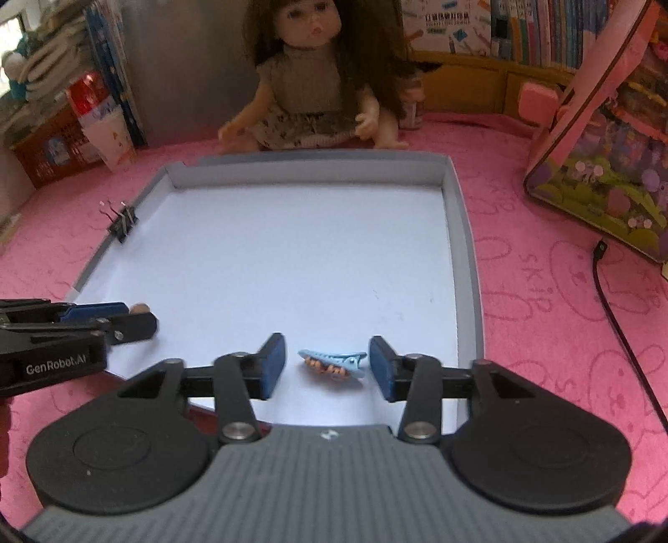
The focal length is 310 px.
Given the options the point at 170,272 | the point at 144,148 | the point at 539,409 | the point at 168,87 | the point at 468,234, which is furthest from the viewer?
the point at 144,148

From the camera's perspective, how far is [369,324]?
0.193m

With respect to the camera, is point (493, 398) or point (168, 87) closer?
point (493, 398)

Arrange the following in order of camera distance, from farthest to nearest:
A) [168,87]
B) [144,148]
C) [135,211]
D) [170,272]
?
[144,148] → [168,87] → [135,211] → [170,272]

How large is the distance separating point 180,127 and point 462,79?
1.364 ft

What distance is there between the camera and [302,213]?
10.42 inches

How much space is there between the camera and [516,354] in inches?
6.50

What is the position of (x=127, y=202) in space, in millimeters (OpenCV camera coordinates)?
(-260, -82, 334)

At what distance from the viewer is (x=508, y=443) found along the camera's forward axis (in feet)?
0.154

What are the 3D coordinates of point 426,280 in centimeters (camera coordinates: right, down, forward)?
(6.6, 1.0, 20.7)

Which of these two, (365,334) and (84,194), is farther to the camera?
(84,194)

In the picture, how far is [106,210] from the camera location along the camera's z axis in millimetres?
335

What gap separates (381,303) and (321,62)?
0.833 ft

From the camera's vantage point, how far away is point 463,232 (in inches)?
7.80

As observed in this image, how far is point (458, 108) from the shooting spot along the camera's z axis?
0.353 metres

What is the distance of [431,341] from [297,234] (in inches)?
5.25

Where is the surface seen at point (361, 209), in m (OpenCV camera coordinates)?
(0.026, -0.048, 0.260)

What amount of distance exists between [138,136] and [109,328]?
0.428 metres

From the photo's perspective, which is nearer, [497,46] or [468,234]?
[468,234]

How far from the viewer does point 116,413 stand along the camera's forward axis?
5.3 centimetres

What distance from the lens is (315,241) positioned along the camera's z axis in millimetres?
243

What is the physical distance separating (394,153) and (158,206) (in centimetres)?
25.1

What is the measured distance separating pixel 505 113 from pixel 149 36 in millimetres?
531
